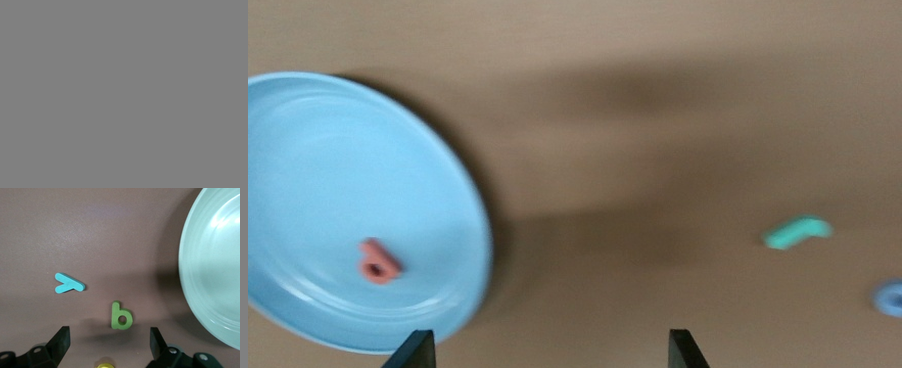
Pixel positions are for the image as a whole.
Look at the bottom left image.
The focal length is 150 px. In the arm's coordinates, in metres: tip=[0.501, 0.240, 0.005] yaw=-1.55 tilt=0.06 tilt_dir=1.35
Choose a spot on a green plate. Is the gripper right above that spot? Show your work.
Green plate: pixel (214, 270)
Going straight down, the gripper lands at: (111, 329)
Gap right in the image ≈ 0.112 m
Gap up in the image ≈ 0.068 m
Image right, in the arm's axes = (cos(yaw), sin(yaw)) = (cos(-1.55), sin(-1.55)) = (0.021, -1.000)
Image up, in the arm's axes = (-sin(yaw), cos(yaw)) = (1.000, 0.021)
Move = gap right × image right + gap up × image up = 0.112 × (0.021, -1.000) + 0.068 × (1.000, 0.021) = (0.070, -0.111) m
Goal = tip + move = (0.501, 0.240) + (0.070, -0.111) = (0.571, 0.129) m
Distance to move = √(0.070² + (-0.111)²) = 0.131 m
Lined up (within 0.02 m)? 0.131 ≥ 0.02, so no
